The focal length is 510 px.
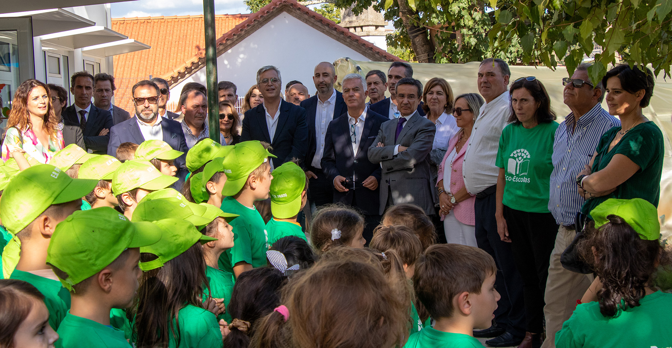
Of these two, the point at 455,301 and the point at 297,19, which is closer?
the point at 455,301

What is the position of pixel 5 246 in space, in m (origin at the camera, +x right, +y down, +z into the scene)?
(-1.76, 0.39, 2.74)

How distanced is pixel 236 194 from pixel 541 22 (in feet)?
6.76

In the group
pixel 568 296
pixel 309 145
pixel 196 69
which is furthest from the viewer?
pixel 196 69

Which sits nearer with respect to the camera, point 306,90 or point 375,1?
point 306,90

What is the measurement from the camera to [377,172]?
5.17m

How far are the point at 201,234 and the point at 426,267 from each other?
3.24ft

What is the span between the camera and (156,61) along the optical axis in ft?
78.0

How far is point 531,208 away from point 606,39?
1538mm

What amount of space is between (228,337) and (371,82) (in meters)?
4.85

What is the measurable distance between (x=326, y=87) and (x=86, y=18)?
653 cm

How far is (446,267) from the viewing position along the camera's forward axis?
2094mm

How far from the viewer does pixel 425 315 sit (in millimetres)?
2840

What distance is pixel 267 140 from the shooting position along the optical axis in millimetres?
5523

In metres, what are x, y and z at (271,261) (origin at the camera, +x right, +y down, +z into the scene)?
(-0.29, 0.39, 2.32)

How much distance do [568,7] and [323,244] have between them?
189 cm

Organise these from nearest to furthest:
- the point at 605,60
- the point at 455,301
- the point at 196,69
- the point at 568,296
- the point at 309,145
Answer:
the point at 455,301
the point at 605,60
the point at 568,296
the point at 309,145
the point at 196,69

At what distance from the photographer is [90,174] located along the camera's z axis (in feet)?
10.8

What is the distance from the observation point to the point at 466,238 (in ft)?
15.1

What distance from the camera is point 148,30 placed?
26.3m

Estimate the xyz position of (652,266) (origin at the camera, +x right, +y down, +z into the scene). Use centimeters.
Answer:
(132, 38, 214)

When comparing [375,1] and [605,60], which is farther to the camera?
[375,1]

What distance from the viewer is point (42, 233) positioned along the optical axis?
7.41 feet
